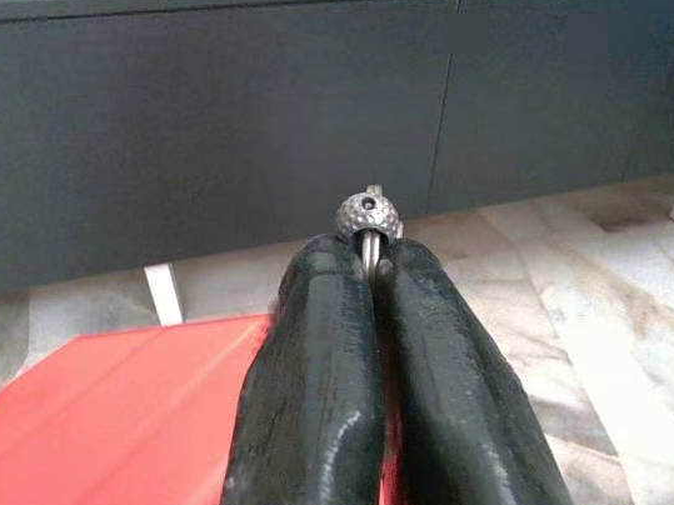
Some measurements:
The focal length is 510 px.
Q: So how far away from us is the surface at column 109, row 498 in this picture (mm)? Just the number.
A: 227
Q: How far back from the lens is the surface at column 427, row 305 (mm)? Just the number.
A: 69
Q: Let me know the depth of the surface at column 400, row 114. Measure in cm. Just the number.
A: 63.5
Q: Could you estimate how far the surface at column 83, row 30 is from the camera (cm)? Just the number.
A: 46.5
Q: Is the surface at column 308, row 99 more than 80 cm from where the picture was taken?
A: No
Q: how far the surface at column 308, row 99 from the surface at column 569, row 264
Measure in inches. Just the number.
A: 27.2
